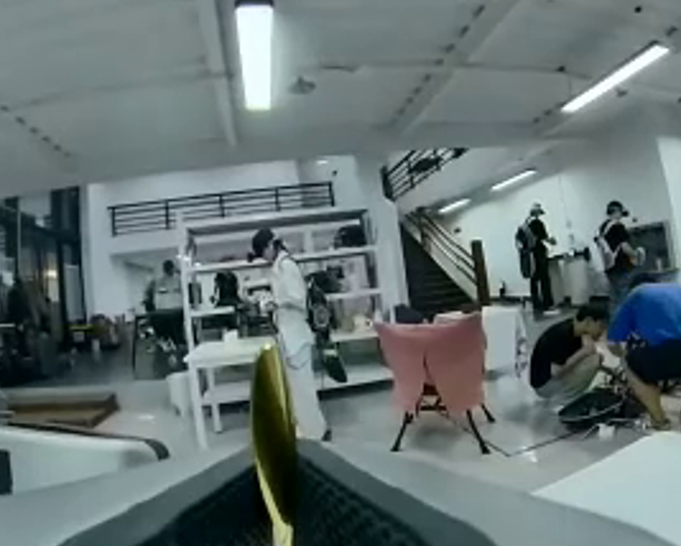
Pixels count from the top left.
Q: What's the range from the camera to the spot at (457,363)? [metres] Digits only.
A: 2.24
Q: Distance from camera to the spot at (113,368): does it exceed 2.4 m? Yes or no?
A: Yes
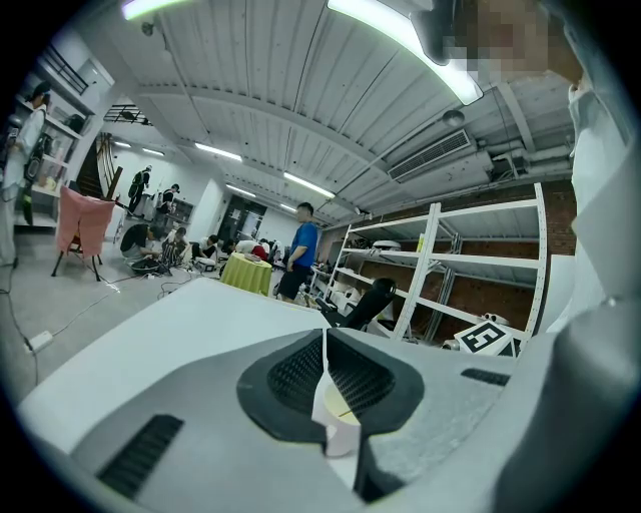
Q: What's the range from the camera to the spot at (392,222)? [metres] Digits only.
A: 2.04
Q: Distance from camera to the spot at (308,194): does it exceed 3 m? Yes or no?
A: Yes
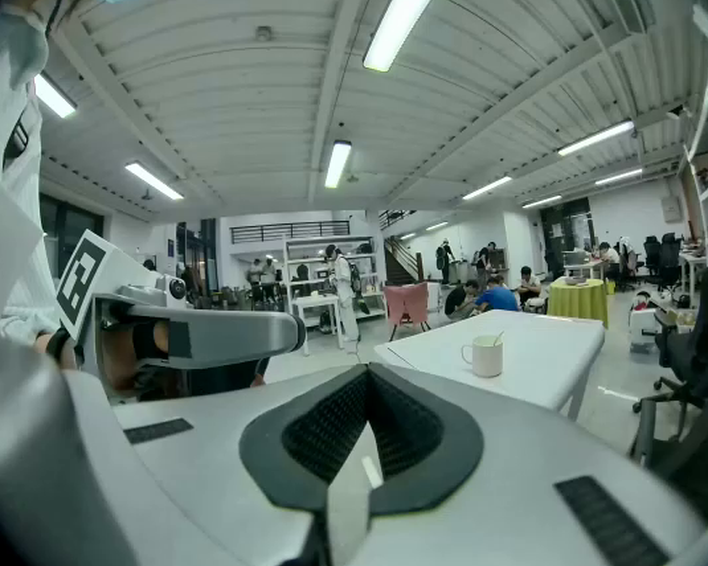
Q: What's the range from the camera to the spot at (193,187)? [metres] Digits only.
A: 2.72
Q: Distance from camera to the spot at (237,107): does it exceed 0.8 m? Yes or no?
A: Yes
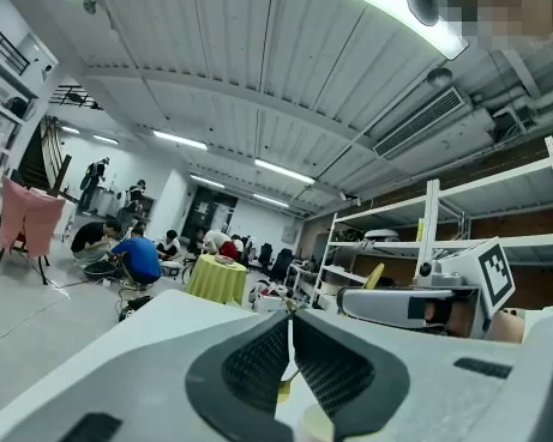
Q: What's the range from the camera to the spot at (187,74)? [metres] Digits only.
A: 2.06
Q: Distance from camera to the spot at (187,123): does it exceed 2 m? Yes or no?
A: Yes
